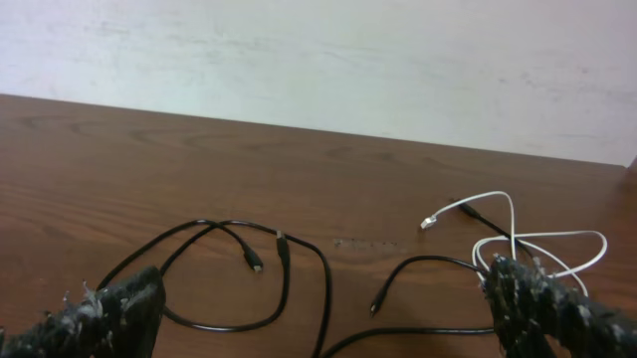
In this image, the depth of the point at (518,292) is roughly 8.0 centimeters.
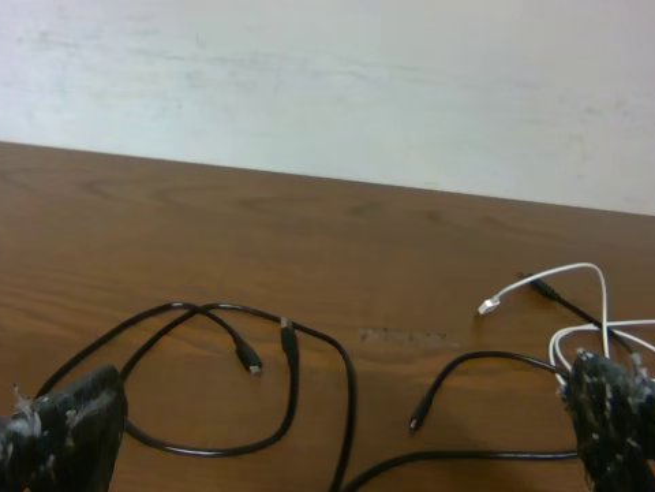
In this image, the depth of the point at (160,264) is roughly 41.8 centimeters.
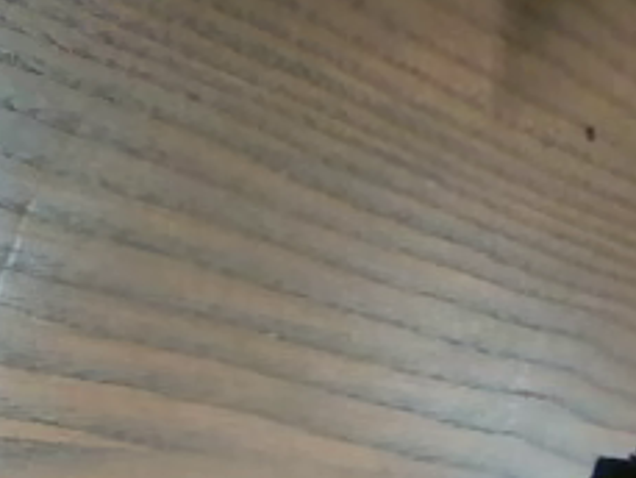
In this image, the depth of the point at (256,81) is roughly 11.3 centimeters.
